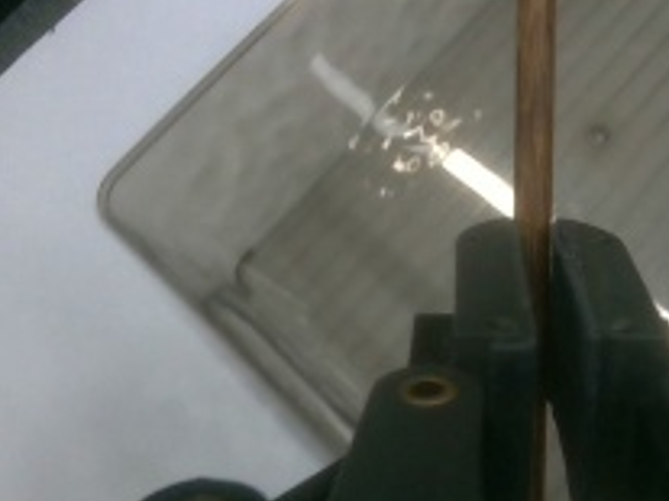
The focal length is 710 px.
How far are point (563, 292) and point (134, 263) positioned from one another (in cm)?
23.3

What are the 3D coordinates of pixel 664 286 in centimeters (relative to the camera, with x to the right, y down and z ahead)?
(10.9, 1.2, 21.9)

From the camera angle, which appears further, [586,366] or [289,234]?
[289,234]

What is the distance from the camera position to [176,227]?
23.9cm

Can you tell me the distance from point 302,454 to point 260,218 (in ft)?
0.28

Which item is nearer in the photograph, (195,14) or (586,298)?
(586,298)

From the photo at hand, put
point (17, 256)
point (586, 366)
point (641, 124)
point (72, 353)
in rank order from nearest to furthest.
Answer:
point (586, 366) < point (641, 124) < point (72, 353) < point (17, 256)

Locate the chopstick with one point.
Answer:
(534, 82)

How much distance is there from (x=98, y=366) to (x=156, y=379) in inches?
0.99

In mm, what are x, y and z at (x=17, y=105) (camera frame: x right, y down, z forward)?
(-137, -65, 341)

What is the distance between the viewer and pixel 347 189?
0.889 feet

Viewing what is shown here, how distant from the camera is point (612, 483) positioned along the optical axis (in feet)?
0.22

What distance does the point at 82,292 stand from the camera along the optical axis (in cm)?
29.6

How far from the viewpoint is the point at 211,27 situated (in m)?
0.32

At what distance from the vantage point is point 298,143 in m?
0.26

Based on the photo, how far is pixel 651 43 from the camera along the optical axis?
24.7 cm

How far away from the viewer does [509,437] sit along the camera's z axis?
0.228 feet

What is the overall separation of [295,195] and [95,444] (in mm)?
113
